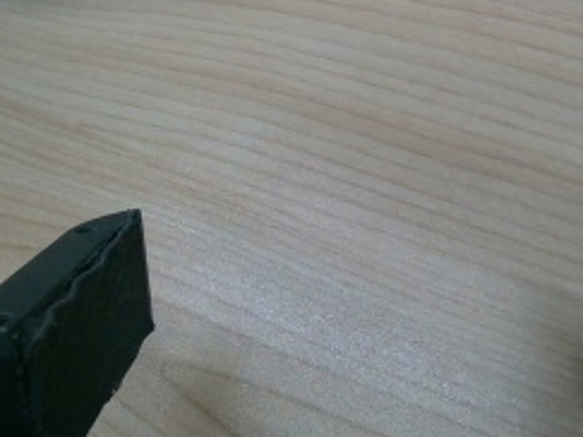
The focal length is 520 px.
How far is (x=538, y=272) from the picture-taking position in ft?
0.364

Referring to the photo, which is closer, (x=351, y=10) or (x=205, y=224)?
(x=205, y=224)

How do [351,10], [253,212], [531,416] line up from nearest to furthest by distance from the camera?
[531,416], [253,212], [351,10]

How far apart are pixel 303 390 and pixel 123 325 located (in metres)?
0.042

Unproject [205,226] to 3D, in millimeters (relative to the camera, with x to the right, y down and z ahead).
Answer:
(-21, 2, 129)

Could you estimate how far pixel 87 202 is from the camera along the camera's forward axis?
0.452ft

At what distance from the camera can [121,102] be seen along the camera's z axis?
15.3 cm

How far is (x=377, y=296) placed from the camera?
0.114 meters

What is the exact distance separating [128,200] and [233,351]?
5.0 cm

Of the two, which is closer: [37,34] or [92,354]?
[92,354]

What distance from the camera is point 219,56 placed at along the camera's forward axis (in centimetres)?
15.6

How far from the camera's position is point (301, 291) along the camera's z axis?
0.386 feet

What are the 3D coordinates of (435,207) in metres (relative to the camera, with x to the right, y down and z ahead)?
(0.034, -0.003, 0.122)

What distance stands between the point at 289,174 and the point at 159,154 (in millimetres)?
36

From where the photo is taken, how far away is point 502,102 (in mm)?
133

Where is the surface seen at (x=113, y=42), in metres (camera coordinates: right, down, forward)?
(-0.055, -0.056, 0.166)

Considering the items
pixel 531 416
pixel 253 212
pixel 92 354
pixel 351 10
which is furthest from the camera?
pixel 351 10

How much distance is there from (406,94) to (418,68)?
0.034 ft

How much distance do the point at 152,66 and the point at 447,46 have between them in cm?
8.7

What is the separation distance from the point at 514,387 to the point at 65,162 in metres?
0.124

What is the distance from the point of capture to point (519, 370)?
0.103 meters

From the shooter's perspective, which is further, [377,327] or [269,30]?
[269,30]

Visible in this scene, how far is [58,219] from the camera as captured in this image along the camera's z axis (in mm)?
137
